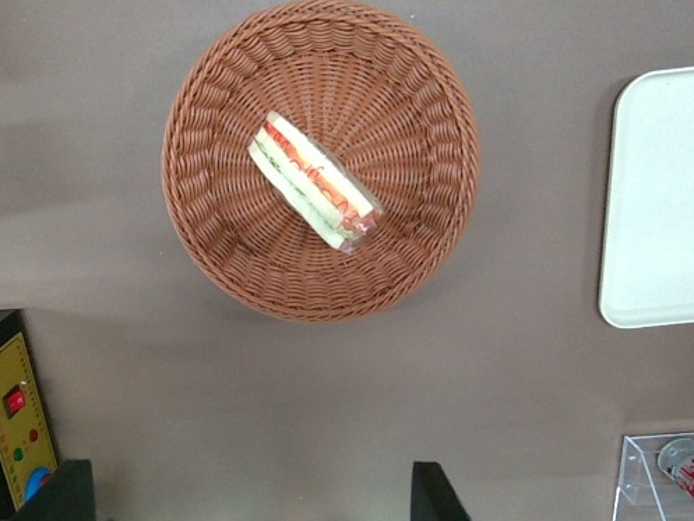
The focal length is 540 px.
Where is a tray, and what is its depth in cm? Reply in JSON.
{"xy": [672, 207], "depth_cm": 55.9}
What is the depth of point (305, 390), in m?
0.642
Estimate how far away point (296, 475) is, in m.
0.683
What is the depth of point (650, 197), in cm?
55.6
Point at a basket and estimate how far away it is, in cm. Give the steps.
Position in the image: (212, 240)
Endpoints: (162, 160), (478, 160)
Apparent size = 478 - 162 = 316 px
True size: about 28.8 cm
Distance = focal length * true size / apparent size = 540 * 28.8 / 316 = 49.2 cm
